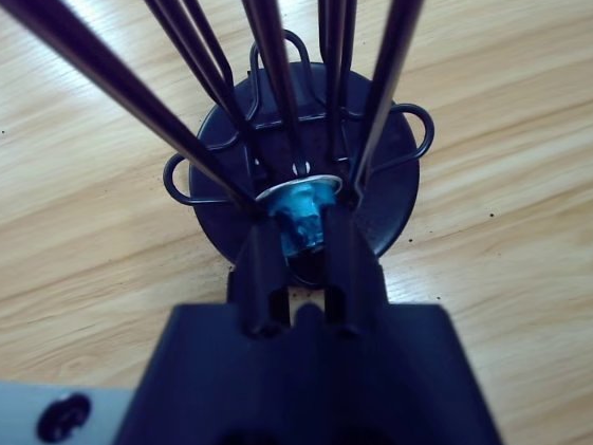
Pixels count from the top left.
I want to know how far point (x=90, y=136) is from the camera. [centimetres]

17.3 cm or so.

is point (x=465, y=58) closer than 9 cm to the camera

no

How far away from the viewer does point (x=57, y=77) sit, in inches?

7.1 in.

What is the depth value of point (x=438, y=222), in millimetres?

About 148 mm from the camera.

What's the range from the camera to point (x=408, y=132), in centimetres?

Estimated at 15.0 cm.

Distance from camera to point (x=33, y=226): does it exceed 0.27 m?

no

